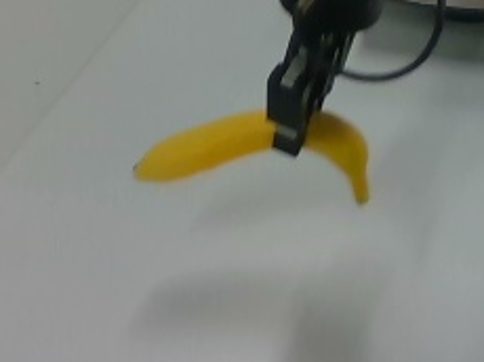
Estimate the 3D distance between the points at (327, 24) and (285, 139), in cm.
11.7
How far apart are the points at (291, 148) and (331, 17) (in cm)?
13.0
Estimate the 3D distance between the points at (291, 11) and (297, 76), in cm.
4.5
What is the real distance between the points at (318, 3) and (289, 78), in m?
0.06
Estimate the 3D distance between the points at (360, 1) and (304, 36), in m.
0.05
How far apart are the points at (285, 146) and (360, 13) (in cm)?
13.7
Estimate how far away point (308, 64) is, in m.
0.89
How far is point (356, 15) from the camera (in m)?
0.87
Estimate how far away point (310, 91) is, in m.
0.93
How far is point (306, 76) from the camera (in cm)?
91.3
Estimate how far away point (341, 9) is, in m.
0.87
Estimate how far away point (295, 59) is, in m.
0.89
